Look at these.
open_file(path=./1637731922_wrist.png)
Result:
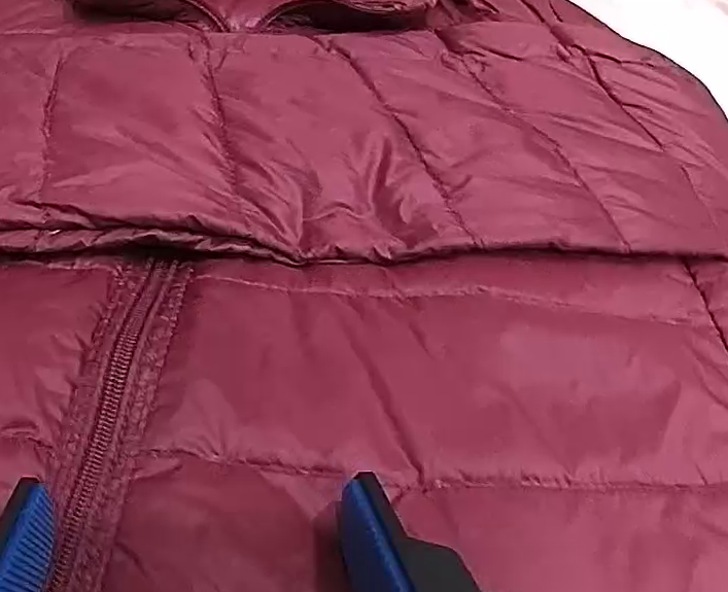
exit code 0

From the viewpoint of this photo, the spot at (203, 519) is 5 inches away.
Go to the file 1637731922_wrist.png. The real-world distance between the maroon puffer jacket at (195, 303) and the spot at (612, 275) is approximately 5 inches.
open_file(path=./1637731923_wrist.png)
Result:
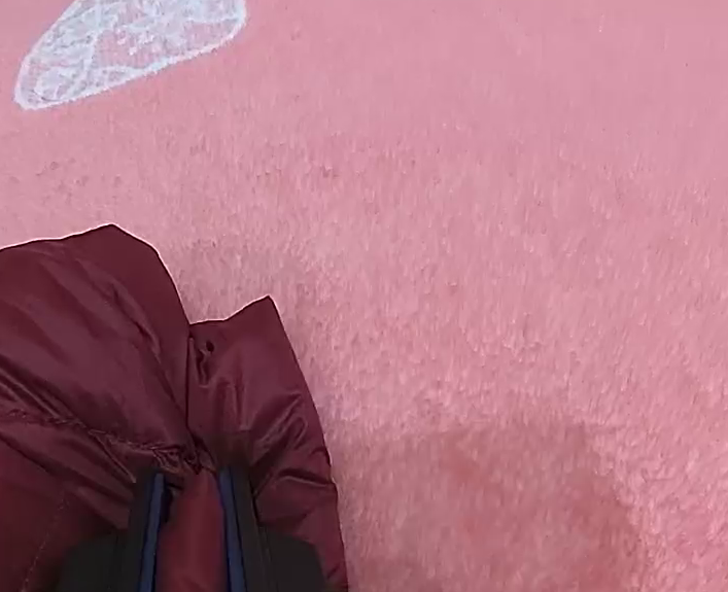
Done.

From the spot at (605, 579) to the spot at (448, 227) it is 4 inches.
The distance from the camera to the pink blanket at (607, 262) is 6 inches.
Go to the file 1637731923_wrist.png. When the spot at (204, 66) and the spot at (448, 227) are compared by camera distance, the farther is the spot at (204, 66).
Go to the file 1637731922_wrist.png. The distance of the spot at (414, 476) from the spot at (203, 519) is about 2 inches.
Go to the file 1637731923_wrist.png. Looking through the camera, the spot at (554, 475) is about 5 inches away.
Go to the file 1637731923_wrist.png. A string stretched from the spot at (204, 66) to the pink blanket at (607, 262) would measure 6 inches.
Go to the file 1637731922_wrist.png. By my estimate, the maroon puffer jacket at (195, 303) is 7 inches from the camera.
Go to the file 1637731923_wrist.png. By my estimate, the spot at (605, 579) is 4 inches from the camera.
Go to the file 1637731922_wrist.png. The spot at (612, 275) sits 8 inches from the camera.
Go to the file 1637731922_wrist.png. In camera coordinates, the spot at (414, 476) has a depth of 6 inches.
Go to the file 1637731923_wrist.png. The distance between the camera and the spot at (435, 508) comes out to 5 inches.
